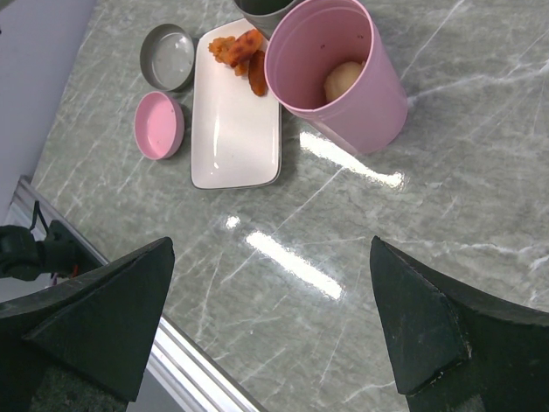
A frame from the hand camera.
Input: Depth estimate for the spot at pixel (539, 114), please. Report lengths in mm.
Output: 337
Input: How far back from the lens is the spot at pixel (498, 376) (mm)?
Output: 60
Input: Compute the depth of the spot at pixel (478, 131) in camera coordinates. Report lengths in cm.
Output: 36.3
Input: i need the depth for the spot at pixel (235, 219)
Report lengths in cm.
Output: 51.1
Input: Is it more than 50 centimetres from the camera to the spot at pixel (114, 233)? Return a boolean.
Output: true
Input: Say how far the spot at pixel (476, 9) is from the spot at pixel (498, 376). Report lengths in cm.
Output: 44.4
